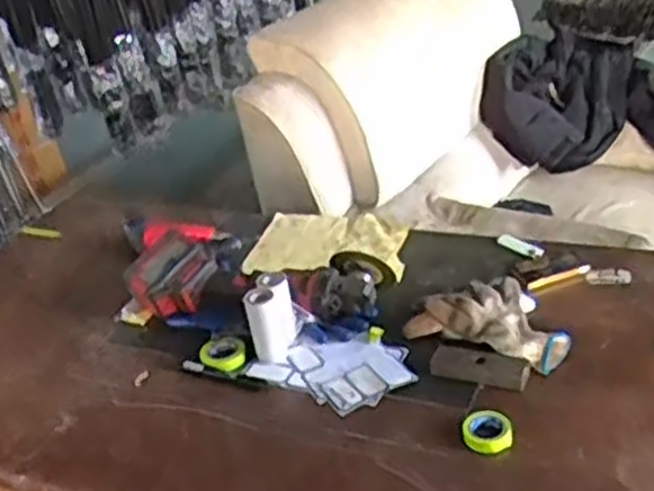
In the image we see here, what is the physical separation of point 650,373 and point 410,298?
1.137 feet

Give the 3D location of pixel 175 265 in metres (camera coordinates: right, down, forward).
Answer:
(-0.235, 0.030, 1.321)

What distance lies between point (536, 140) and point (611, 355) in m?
1.366

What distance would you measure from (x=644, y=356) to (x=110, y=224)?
3.432ft

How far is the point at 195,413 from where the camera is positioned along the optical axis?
3.734 ft

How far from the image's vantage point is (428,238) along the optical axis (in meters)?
1.429

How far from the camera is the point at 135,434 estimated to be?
113.1cm

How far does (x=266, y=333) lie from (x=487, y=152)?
1.320m

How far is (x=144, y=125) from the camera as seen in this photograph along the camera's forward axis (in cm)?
276.6

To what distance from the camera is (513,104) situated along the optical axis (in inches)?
95.32

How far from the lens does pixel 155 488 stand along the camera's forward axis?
1.052 metres

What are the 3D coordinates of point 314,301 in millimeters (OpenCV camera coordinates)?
(-18, 81, 1248)

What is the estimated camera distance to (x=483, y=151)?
2.367 m

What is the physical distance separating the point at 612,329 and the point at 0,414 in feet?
2.745

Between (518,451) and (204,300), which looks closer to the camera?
(518,451)

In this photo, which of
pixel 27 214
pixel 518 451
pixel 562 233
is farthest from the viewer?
pixel 27 214

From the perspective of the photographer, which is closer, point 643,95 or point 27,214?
point 27,214

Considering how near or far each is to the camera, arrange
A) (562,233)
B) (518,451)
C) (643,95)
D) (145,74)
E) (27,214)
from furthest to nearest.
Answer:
(145,74)
(643,95)
(27,214)
(562,233)
(518,451)

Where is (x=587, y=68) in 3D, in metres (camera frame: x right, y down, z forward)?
(0.789, -0.538, 2.578)

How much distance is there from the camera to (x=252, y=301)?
1.188 meters

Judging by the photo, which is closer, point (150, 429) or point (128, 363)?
point (150, 429)

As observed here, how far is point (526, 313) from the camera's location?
47.15 inches

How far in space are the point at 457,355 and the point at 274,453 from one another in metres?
0.270
